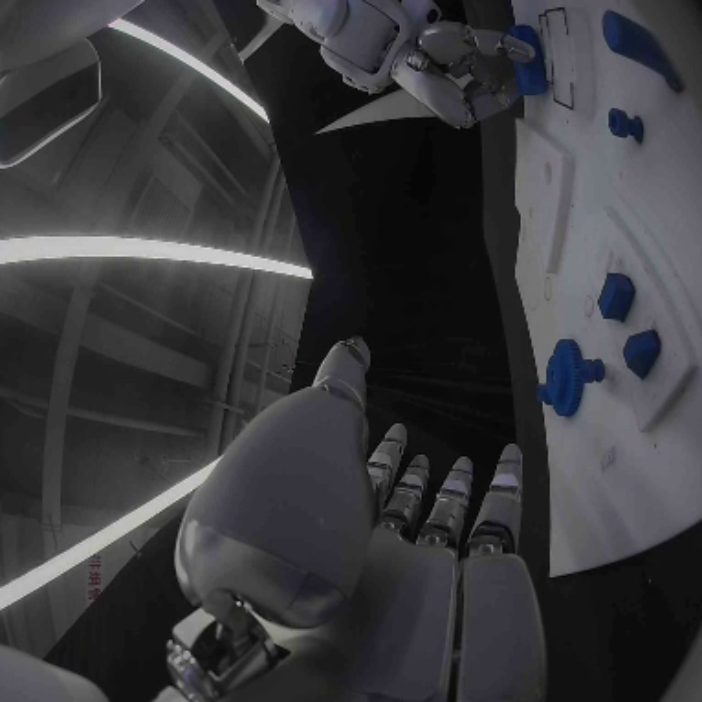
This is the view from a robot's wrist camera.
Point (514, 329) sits 40 centimeters from the camera.
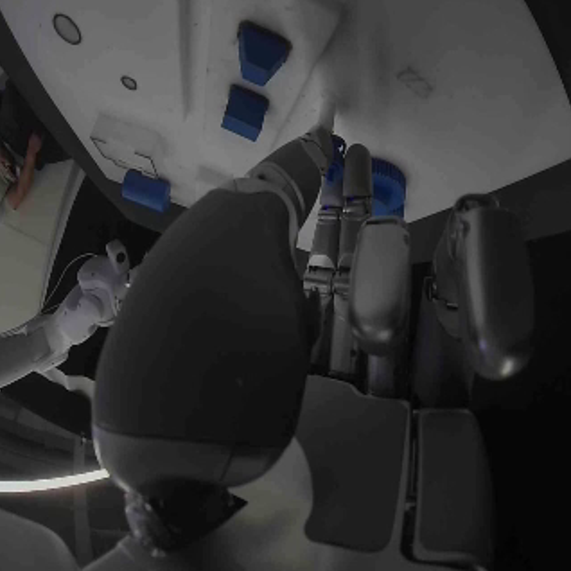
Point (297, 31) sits 7 centimeters from the camera.
